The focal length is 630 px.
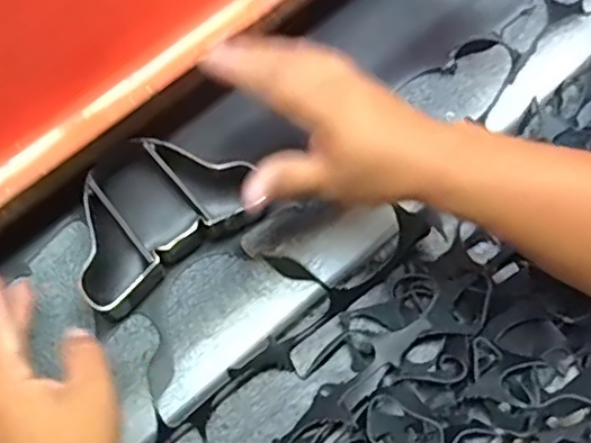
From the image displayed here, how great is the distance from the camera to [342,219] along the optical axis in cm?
45.7

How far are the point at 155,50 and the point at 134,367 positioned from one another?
0.216m

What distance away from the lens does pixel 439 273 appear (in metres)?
0.471

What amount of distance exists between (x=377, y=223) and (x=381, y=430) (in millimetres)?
142

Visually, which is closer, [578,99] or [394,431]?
[394,431]

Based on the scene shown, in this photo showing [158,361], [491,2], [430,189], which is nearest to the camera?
[430,189]

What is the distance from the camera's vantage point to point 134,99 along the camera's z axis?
0.414 metres

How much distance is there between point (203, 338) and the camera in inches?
16.68

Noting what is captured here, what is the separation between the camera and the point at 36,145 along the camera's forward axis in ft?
1.296

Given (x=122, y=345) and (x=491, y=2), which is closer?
(x=122, y=345)

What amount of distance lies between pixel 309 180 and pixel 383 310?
0.451 feet

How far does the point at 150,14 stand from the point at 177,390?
9.82 inches

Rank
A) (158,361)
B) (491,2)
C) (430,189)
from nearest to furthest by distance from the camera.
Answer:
(430,189), (158,361), (491,2)

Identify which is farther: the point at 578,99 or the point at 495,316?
the point at 578,99

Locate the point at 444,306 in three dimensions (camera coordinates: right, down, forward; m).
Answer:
(0.104, 0.060, 0.454)

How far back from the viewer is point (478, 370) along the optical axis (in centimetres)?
42.8

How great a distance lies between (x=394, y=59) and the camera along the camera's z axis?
516mm

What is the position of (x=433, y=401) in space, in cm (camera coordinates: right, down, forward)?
(9.3, 12.1, 43.2)

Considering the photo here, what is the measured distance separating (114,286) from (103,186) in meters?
0.071

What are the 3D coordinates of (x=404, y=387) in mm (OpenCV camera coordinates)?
(74, 114, 439)

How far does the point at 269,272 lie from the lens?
1.451 ft

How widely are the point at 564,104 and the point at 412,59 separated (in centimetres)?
13.6

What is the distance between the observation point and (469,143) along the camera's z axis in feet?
1.243
